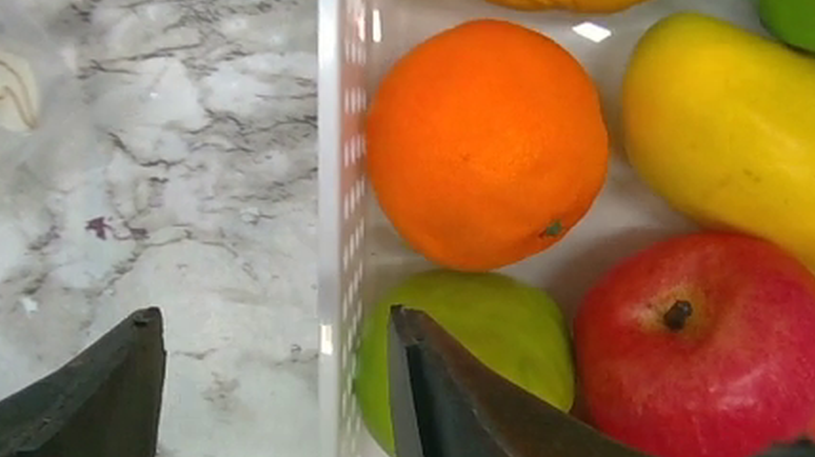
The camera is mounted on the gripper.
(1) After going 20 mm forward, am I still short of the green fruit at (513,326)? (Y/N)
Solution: Y
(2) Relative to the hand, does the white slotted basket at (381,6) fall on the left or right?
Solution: Right
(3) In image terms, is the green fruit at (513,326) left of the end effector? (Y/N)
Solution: N
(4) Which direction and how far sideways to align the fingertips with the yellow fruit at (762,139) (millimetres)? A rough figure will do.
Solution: 136 mm to the right
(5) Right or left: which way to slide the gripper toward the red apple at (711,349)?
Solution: Right
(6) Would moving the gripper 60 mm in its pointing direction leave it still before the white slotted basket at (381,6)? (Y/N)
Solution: Y
